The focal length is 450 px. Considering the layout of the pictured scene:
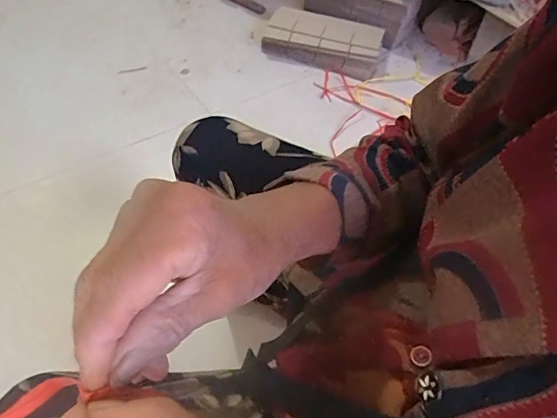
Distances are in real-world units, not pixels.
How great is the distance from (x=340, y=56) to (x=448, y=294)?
3.963 ft

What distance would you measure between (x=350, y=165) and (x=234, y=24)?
1266 millimetres

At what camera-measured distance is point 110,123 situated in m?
1.178

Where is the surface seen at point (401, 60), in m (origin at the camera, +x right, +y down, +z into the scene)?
(0.368, -0.448, 1.372)

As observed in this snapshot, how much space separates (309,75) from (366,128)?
0.818 feet

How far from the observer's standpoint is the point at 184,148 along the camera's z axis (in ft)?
1.732

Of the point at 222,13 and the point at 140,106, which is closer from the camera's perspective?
the point at 140,106

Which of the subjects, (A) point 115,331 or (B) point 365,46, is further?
(B) point 365,46

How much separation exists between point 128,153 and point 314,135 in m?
0.473

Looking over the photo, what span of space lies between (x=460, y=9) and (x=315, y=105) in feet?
1.971

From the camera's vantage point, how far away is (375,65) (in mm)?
1339

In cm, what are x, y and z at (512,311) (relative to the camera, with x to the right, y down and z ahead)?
(9.8, 4.3, 19.3)

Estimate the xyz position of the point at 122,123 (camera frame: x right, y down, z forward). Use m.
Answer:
(-0.410, -0.226, 1.187)

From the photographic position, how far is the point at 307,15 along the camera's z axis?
4.609 feet

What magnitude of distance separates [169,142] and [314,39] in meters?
0.549

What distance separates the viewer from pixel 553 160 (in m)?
0.201

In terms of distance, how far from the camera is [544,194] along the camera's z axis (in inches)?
7.92

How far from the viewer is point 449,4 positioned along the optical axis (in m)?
1.441

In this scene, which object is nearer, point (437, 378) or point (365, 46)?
point (437, 378)

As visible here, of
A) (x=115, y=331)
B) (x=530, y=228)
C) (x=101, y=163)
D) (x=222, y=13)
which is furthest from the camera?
(x=222, y=13)

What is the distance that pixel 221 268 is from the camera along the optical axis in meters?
0.195

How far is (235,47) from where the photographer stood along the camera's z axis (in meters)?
1.389

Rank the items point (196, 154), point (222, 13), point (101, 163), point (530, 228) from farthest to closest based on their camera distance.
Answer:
point (222, 13)
point (101, 163)
point (196, 154)
point (530, 228)
